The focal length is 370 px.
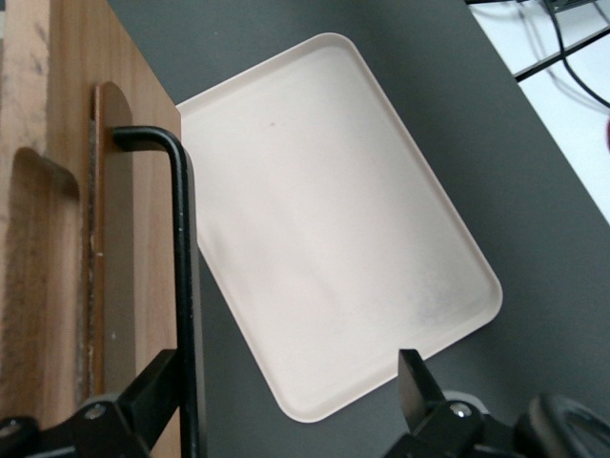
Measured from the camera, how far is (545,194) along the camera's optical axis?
0.420 metres

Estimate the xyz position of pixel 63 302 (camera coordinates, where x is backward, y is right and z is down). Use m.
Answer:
(-0.130, -0.088, 0.026)

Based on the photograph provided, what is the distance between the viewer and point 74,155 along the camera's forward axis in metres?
0.136

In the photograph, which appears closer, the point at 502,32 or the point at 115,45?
the point at 115,45

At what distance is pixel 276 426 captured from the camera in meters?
0.381

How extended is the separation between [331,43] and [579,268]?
38.9 cm

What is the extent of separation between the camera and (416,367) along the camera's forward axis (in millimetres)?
121

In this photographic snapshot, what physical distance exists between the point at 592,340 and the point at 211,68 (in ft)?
1.745

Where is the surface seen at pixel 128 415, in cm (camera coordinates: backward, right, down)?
(-10.3, -5.2, 5.3)

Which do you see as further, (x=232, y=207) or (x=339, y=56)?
(x=339, y=56)

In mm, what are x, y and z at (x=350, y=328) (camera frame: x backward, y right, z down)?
(-396, 44, 107)

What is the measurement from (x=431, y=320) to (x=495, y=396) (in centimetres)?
10.3

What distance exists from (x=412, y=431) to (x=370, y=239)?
0.304 meters

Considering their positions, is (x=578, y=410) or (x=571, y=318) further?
(x=571, y=318)

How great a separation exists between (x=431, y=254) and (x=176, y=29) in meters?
0.406

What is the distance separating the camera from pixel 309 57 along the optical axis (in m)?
0.442

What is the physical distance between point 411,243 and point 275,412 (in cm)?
23.2

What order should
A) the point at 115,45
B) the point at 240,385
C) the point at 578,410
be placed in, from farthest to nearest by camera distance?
the point at 240,385
the point at 115,45
the point at 578,410

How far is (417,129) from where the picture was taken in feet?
1.410

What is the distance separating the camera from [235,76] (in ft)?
1.430

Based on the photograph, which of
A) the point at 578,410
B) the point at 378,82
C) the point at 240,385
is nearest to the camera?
the point at 578,410

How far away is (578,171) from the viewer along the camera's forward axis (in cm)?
42.6

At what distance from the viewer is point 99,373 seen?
0.426 ft
